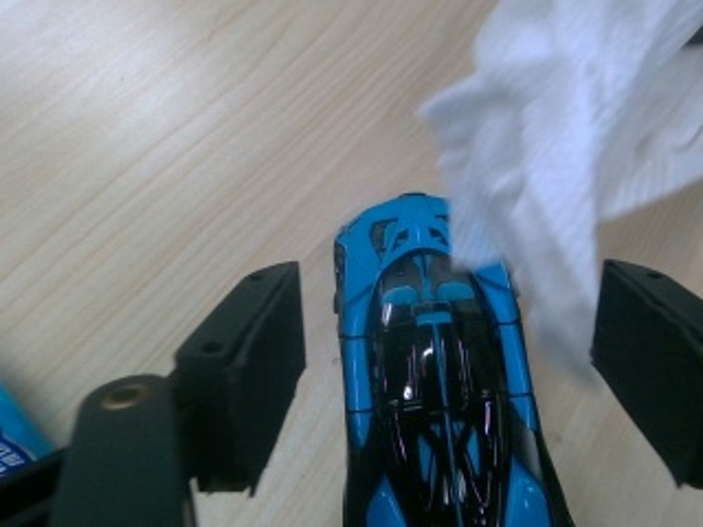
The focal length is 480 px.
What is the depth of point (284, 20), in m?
0.266
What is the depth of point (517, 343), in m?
0.164
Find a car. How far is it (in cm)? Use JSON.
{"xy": [447, 462], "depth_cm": 13.9}
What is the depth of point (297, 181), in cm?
22.0
